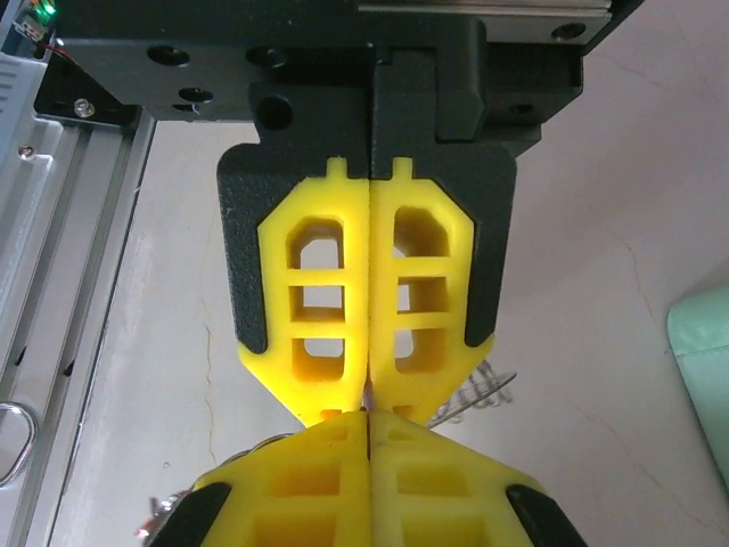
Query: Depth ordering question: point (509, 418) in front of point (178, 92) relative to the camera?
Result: No
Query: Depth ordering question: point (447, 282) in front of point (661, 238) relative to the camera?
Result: Yes
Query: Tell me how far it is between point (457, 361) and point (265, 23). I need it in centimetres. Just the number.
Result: 7.3
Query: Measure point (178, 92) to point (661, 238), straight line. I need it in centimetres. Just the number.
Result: 43.9
